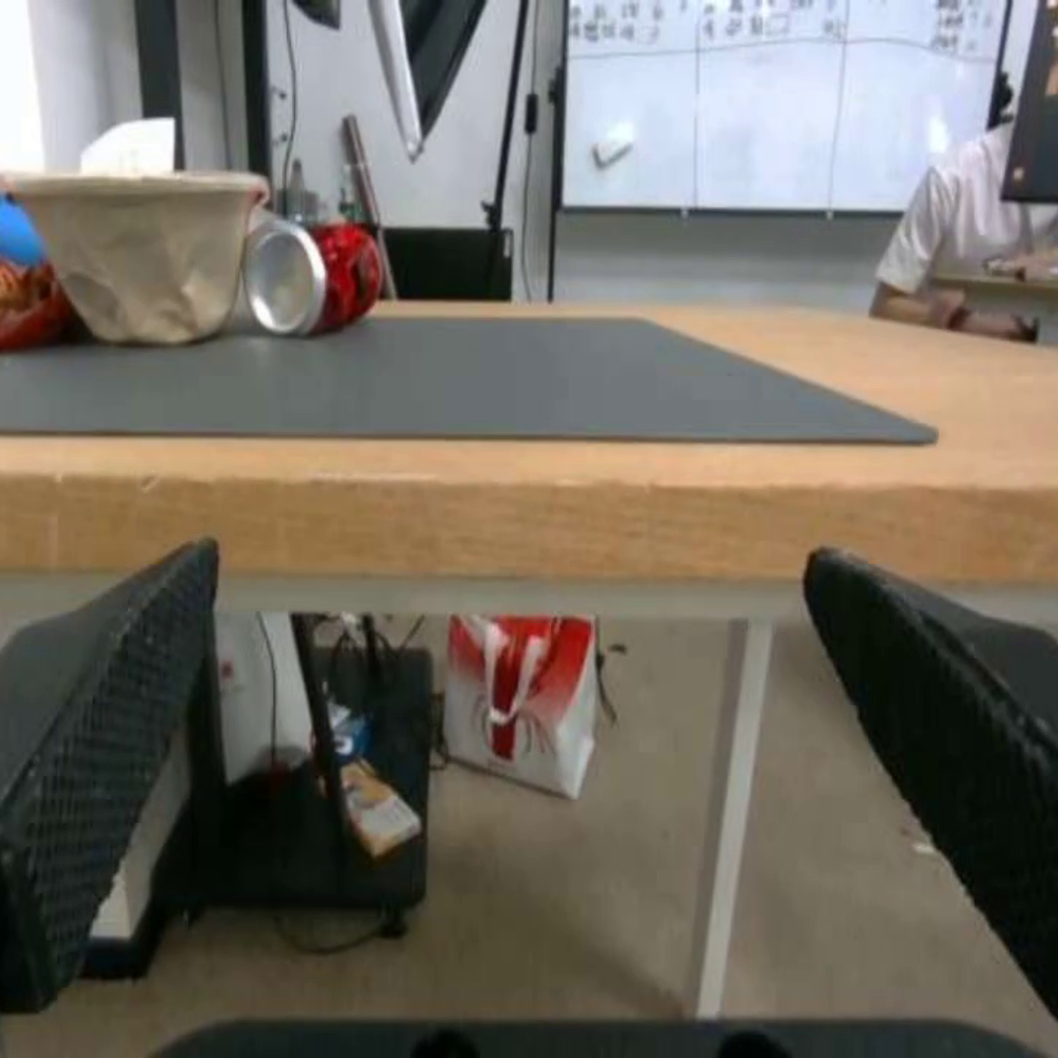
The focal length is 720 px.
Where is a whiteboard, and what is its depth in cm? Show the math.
Pixel: (741, 105)
Endpoints: (566, 105), (988, 105)
Size in pixels = 988 − 566 = 422 px
True size ≈ 140.8 cm
Depth = focal length × true size / size in pixels = 720 × 140.8 / 422 = 240.2 cm
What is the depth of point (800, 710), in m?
1.669
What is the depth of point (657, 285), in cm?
283.0
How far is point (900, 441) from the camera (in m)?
0.214
